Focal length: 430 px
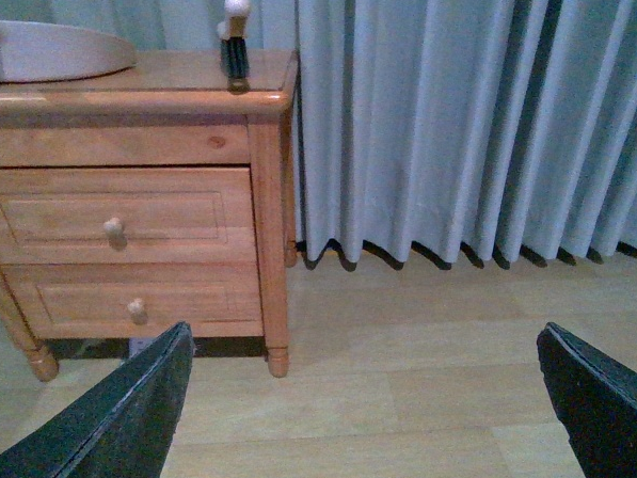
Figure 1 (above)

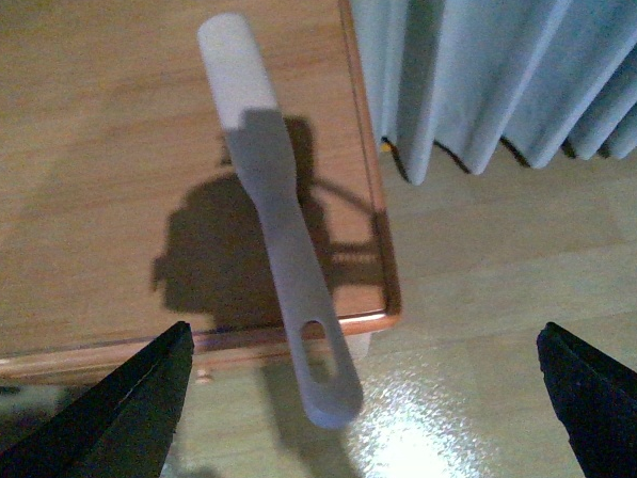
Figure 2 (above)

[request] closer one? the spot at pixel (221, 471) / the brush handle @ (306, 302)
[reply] the brush handle @ (306, 302)
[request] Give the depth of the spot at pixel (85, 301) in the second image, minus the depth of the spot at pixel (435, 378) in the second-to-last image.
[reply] -542 mm
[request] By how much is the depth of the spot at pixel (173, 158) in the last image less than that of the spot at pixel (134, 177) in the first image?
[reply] 269 mm
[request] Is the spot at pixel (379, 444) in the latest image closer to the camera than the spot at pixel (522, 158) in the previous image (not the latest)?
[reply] yes
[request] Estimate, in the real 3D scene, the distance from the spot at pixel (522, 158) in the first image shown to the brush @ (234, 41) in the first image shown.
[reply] 628 mm
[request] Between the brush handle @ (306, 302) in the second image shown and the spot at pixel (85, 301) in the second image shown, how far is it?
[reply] 178 mm
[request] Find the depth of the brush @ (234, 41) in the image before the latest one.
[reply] 679 mm
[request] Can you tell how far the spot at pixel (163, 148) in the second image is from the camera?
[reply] 317 mm
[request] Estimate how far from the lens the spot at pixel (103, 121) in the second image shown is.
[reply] 331 mm
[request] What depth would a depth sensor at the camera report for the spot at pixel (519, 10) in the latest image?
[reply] 536 mm
